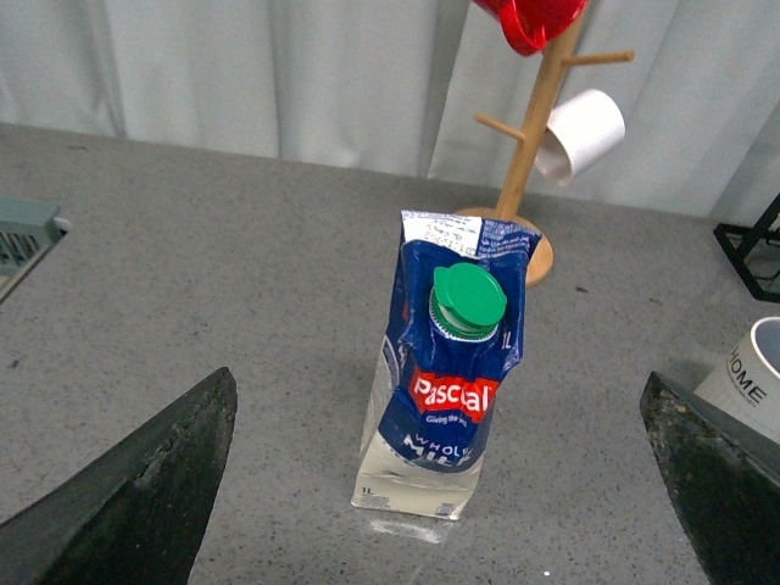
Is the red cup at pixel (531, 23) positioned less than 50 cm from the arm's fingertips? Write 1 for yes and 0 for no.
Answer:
1
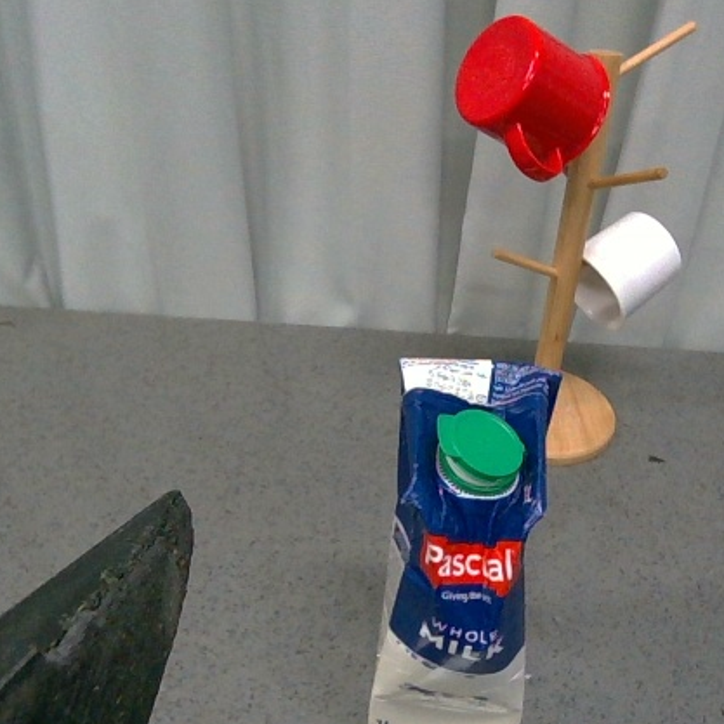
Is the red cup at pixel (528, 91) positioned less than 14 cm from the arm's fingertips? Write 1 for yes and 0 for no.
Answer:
0
